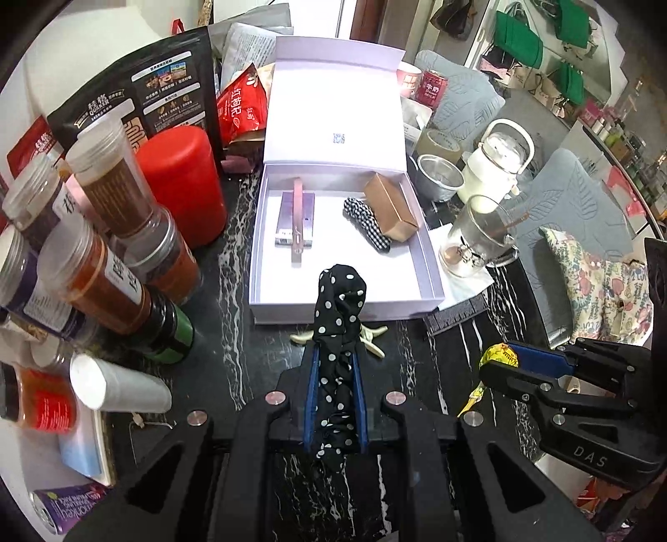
Question: Range to the point at 242,142 (centimetres)? No need to be exact.
Answer: ~35 cm.

Question: Range to the point at 209,377 (centimetres)? No need to be exact.
Answer: ~25 cm.

Question: Range to the point at 496,96 (centimetres)? No need to be exact.
Answer: ~41 cm.

Question: Range to the point at 497,249 (centimetres)? No need to be exact.
Answer: ~27 cm.

